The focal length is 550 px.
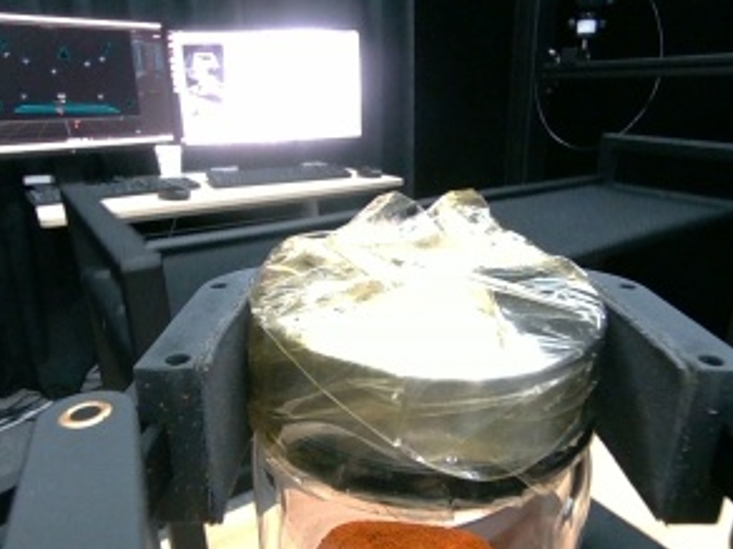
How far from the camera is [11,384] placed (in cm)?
187.2

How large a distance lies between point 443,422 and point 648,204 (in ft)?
1.055

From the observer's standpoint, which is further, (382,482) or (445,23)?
(445,23)

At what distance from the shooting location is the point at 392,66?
89.82 inches

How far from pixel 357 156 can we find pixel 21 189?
1.202 m

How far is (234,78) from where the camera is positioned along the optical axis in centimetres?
187.5

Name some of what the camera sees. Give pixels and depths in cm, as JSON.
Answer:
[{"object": "jar", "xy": [422, 354], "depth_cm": 7.0}]

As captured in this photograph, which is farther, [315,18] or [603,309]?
[315,18]

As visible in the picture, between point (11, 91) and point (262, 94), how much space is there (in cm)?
75.7

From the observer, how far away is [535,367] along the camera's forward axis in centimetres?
7.0

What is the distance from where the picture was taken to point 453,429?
0.068m

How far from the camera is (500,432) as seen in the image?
0.069 m

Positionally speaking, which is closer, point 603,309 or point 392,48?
point 603,309

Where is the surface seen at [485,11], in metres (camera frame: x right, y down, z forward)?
(0.312, -0.691, 1.433)

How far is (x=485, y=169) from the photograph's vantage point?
153.5 cm

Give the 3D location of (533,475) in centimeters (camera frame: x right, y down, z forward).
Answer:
(2.2, 2.7, 7.3)

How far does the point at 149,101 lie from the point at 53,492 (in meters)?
1.944

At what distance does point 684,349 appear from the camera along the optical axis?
0.237 feet
